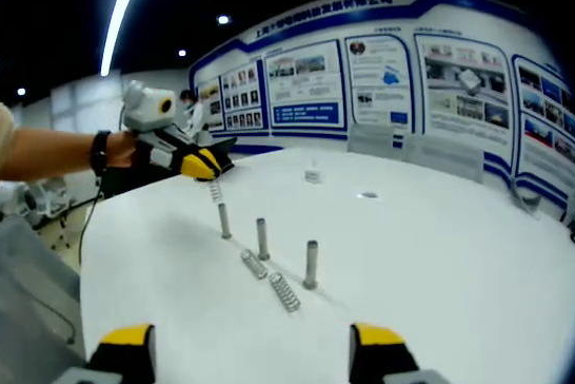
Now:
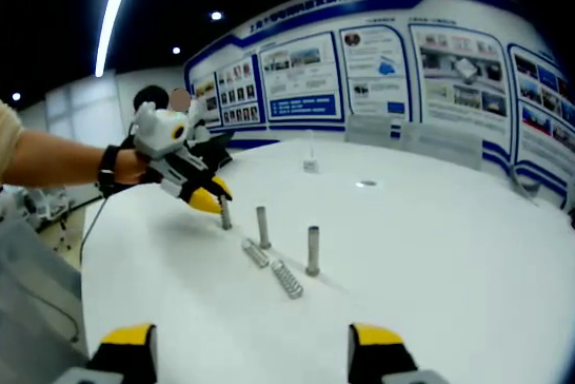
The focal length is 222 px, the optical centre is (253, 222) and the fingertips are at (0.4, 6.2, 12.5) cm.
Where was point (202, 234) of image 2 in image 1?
[201, 241]
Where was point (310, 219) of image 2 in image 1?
[309, 231]
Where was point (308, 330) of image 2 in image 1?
[304, 342]
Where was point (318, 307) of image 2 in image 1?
[315, 320]
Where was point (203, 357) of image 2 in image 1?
[201, 363]
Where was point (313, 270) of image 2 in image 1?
[310, 283]
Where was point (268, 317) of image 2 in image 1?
[265, 328]
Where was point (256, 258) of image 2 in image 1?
[255, 269]
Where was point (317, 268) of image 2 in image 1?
[315, 282]
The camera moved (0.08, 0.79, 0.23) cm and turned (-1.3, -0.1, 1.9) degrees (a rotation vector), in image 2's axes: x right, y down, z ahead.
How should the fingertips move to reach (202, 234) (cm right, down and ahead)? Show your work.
Same point in image 1: (201, 241)
Lens distortion: small
Corrected for the turn = (201, 241) rotated by (1.3, 0.1, -1.9) degrees = (202, 238)
Disparity in y = 238 - 234 = 4 px, too small to triangulate
Estimated depth: about 35.3 cm
Right of the camera = (x - centre x) * depth / focal length = (202 - 253) * 35.3 / 222 = -8.1 cm
Down from the camera = (y - centre y) * depth / focal length = (234 - 222) * 35.3 / 222 = 1.9 cm
Offset = (right, down, depth) - fingertips = (-8.1, 1.9, 35.3) - (0.4, 6.2, 12.5) = (-8.5, -4.3, 22.8) cm
Between the fingers? no
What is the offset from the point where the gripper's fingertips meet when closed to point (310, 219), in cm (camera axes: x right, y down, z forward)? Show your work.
Same point in image 1: (309, 231)
Lens distortion: small
Corrected for the turn = (309, 231) rotated by (1.3, 0.1, -1.9) degrees = (310, 224)
Disparity in y = 224 - 219 = 5 px, too small to triangulate
Estimated depth: about 35.3 cm
Right of the camera: about 9.3 cm
Down from the camera: about -0.5 cm
Offset = (right, down, depth) - fingertips = (9.3, -0.5, 35.3) - (0.4, 6.2, 12.5) = (8.9, -6.7, 22.8) cm
Between the fingers? no
